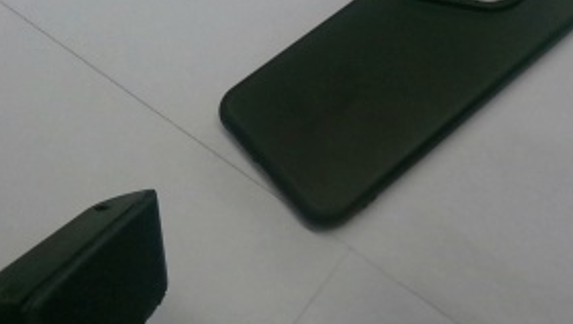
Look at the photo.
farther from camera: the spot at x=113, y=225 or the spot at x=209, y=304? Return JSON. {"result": "spot at x=209, y=304"}
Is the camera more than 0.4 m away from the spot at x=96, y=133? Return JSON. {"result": false}
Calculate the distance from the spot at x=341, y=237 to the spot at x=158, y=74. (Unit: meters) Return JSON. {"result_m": 0.120}
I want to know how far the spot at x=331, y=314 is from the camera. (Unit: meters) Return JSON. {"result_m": 0.160}
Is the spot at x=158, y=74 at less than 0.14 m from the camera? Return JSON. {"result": false}
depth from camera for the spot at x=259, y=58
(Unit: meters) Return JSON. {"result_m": 0.214}
